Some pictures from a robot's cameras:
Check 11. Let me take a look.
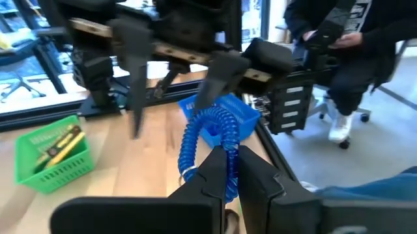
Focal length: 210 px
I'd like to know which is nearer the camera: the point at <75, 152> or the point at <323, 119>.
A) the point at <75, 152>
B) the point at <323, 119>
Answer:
A) the point at <75, 152>
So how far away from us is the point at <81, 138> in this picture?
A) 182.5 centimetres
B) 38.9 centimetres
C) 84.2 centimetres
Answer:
B) 38.9 centimetres
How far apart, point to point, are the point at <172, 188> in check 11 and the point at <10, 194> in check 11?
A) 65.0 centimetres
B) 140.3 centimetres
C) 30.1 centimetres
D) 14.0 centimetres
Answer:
C) 30.1 centimetres
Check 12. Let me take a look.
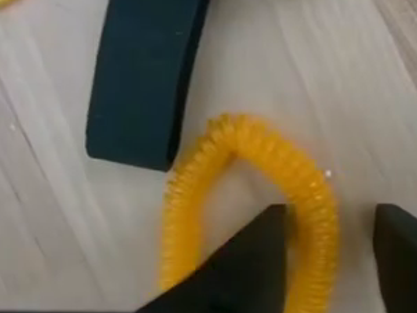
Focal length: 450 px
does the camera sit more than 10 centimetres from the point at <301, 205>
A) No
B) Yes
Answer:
A) No
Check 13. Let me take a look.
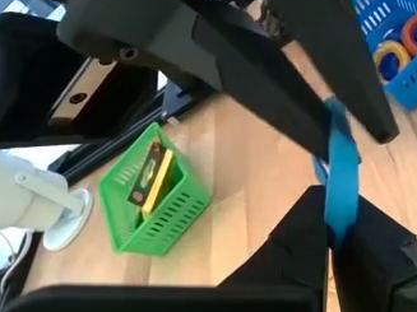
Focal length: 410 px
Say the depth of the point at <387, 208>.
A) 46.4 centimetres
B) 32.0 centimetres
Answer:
B) 32.0 centimetres
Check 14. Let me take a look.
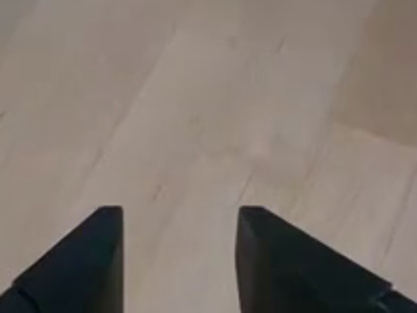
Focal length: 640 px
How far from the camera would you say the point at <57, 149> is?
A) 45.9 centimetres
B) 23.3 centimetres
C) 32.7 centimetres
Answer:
C) 32.7 centimetres
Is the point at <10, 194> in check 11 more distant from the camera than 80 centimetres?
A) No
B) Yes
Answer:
A) No
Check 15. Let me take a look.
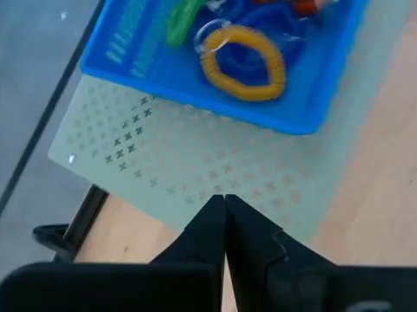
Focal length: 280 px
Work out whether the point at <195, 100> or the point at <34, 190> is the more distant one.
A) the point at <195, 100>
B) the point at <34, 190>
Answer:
B) the point at <34, 190>
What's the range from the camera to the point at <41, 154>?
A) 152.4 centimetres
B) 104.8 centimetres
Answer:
A) 152.4 centimetres
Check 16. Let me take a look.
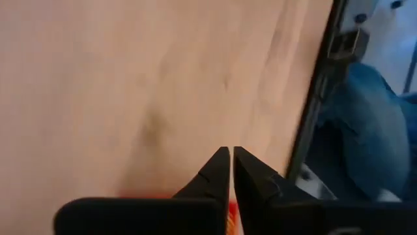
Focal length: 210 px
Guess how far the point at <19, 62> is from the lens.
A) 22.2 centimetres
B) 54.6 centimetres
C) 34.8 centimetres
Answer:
A) 22.2 centimetres
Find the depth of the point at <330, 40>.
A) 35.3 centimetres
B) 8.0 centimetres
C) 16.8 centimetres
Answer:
A) 35.3 centimetres
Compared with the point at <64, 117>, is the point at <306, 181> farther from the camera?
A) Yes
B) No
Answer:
A) Yes
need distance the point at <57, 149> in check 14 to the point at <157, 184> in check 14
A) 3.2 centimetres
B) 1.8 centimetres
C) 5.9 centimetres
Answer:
C) 5.9 centimetres
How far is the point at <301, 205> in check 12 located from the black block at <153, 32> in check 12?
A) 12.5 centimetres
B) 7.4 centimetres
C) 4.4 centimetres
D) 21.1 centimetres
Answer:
C) 4.4 centimetres
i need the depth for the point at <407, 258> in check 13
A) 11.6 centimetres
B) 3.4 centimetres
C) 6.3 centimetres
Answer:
C) 6.3 centimetres
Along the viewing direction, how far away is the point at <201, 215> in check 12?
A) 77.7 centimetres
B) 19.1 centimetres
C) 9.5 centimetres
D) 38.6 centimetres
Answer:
C) 9.5 centimetres
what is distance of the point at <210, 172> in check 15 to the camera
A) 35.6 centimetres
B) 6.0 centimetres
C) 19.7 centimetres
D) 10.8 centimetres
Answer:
C) 19.7 centimetres
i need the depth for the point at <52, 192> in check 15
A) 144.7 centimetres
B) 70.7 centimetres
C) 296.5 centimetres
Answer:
A) 144.7 centimetres
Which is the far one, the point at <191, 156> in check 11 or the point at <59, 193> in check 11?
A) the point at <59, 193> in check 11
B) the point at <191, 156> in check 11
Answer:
A) the point at <59, 193> in check 11
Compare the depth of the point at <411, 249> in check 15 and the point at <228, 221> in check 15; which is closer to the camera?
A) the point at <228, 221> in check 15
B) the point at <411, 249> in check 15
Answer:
A) the point at <228, 221> in check 15
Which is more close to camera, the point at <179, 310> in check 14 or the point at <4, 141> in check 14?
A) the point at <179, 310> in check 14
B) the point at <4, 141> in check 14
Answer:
A) the point at <179, 310> in check 14
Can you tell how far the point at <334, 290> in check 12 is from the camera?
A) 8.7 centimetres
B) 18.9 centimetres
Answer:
A) 8.7 centimetres
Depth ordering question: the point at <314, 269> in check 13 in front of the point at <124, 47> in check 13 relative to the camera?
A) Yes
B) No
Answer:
A) Yes
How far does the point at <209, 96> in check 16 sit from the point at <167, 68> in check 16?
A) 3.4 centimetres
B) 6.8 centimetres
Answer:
B) 6.8 centimetres
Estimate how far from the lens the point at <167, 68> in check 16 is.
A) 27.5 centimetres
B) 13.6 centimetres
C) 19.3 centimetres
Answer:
A) 27.5 centimetres
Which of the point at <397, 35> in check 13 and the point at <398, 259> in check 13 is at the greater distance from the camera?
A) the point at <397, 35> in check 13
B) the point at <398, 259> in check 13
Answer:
A) the point at <397, 35> in check 13
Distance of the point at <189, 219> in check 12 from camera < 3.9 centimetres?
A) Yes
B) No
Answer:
B) No
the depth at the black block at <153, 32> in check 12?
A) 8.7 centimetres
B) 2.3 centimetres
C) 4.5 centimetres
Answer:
A) 8.7 centimetres
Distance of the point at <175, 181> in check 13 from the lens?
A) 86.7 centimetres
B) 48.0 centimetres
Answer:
B) 48.0 centimetres
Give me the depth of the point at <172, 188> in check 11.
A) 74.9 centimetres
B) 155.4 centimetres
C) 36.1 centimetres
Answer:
C) 36.1 centimetres
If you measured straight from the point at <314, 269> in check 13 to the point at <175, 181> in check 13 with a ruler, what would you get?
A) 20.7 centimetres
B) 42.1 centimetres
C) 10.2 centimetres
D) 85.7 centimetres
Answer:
B) 42.1 centimetres
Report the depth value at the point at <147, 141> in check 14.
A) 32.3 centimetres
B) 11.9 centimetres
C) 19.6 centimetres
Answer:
A) 32.3 centimetres
